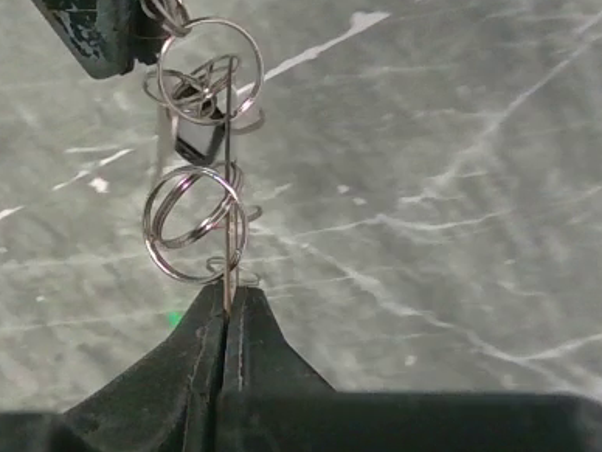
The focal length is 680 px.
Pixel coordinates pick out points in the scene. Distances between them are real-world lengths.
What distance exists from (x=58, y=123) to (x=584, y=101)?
11.16 inches

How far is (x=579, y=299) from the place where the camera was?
1.214 feet

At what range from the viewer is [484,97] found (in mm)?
370

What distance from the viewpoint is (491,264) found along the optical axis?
0.361 meters

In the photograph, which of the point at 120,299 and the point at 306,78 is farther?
the point at 306,78

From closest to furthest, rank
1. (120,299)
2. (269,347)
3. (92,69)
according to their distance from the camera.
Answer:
(269,347) → (92,69) → (120,299)

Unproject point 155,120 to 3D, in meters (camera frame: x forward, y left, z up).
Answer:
(0.331, 0.072, 0.052)

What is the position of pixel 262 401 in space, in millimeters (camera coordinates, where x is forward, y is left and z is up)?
(36, 2, -9)

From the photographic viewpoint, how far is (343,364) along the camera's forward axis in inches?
13.33

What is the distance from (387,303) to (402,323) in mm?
13

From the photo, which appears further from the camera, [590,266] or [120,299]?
[590,266]

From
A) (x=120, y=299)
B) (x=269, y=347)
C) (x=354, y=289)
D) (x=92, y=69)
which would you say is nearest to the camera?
(x=269, y=347)

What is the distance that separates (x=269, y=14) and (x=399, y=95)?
0.081m

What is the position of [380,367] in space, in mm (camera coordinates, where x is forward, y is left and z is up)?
(343, -40, -71)

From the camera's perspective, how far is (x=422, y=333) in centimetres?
34.9

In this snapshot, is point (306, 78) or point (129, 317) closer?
point (129, 317)

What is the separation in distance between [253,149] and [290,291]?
7.3 cm

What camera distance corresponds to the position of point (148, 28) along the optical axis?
14.7 centimetres

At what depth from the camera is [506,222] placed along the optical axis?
365 mm

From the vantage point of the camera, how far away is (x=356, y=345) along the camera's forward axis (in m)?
0.341

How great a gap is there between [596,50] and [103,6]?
330 millimetres

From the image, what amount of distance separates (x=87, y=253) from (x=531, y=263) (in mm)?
230

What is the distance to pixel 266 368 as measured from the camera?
9.5 centimetres
